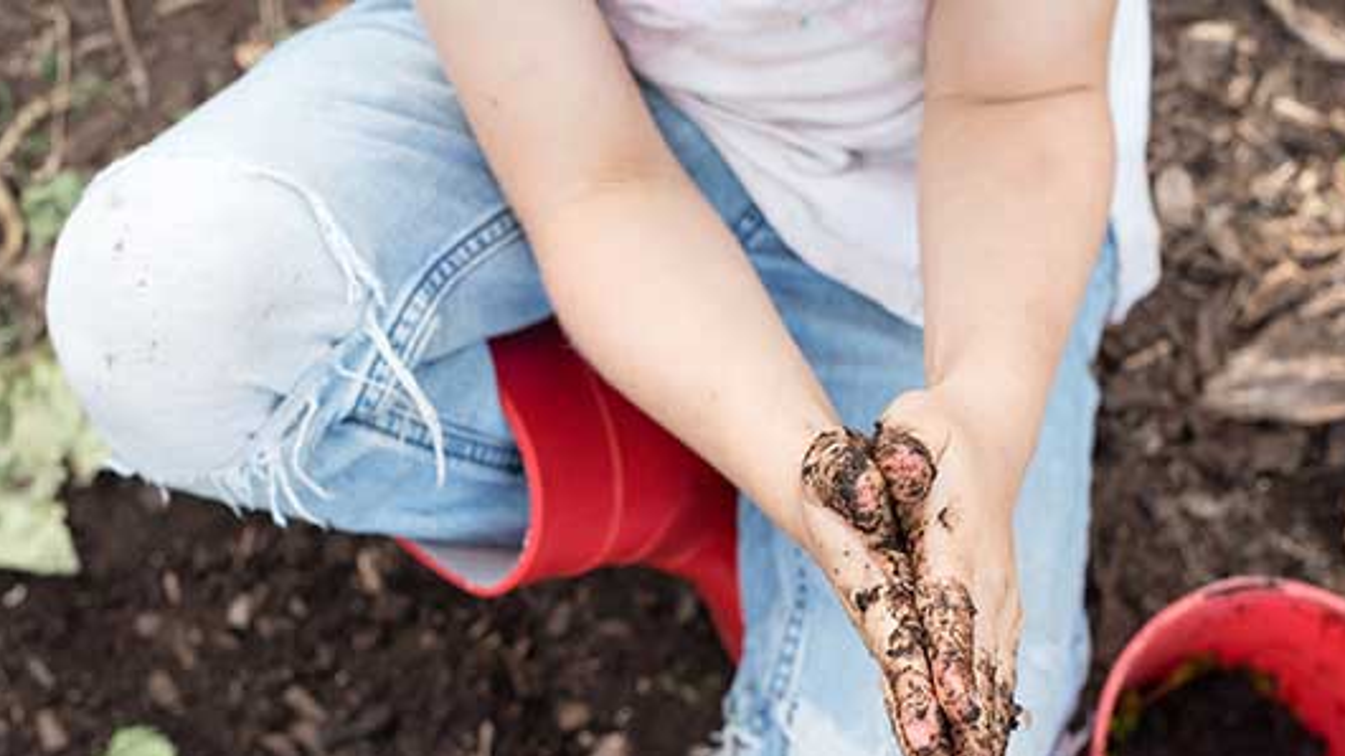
Edge to edge, the rubber boot @ x=600, y=488 spans 98 mm.
The estimated depth of the rubber boot @ x=600, y=488 from the camera is 946 mm.
